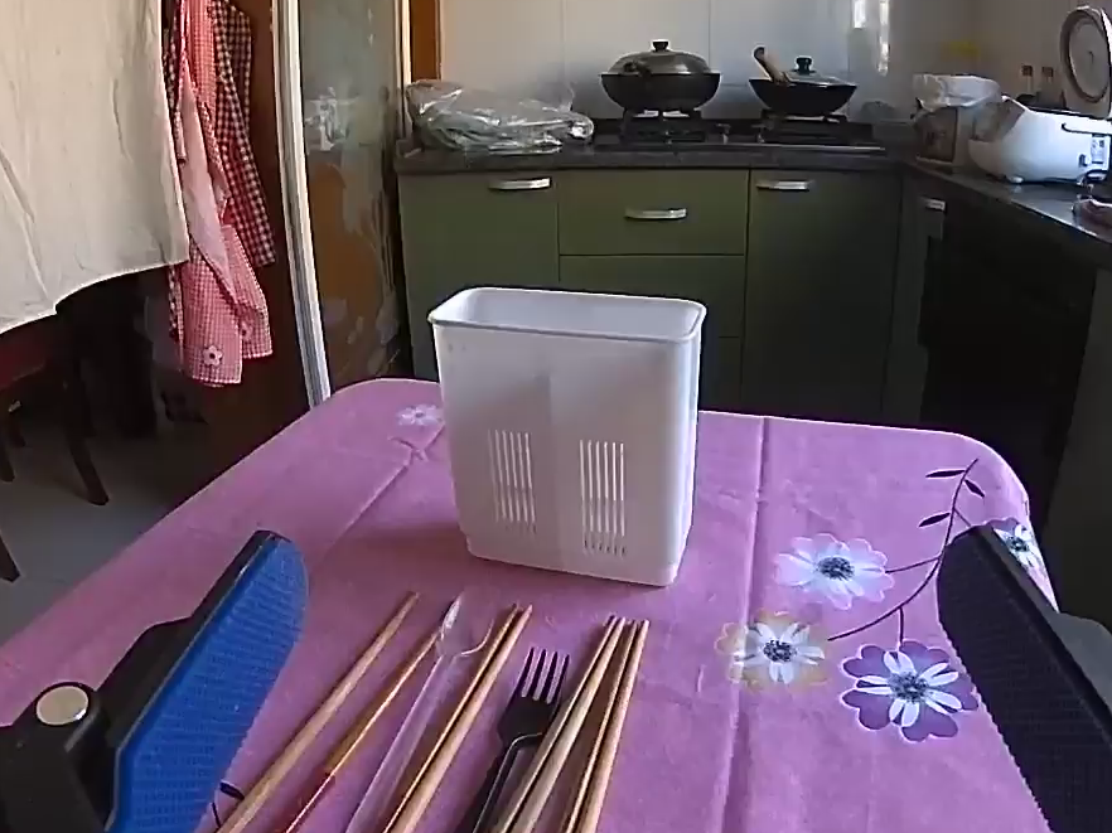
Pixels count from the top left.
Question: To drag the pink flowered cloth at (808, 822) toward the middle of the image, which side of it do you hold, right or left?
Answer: left

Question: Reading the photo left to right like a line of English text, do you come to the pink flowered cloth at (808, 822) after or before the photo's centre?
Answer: after

